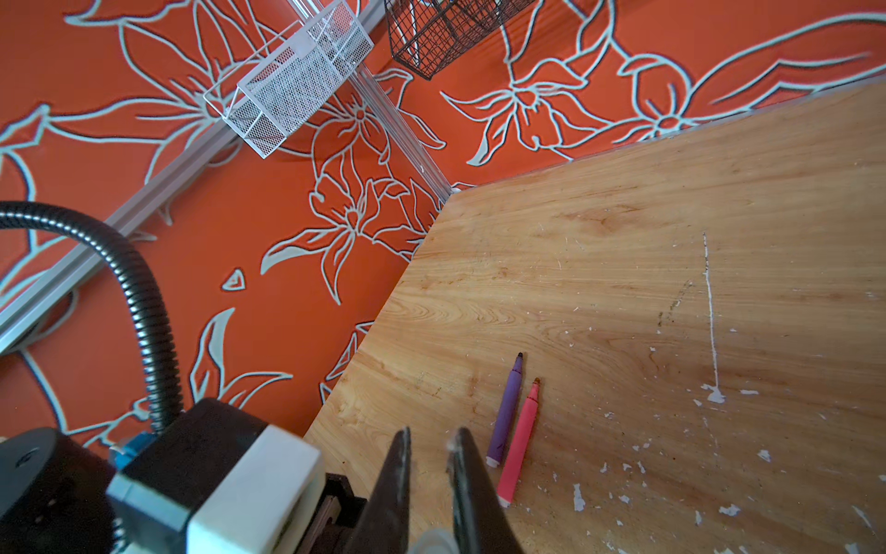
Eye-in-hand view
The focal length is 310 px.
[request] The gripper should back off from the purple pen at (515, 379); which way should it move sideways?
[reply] Left
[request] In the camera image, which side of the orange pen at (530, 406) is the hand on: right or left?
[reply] Left
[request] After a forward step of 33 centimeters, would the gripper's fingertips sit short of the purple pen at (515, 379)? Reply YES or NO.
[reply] NO
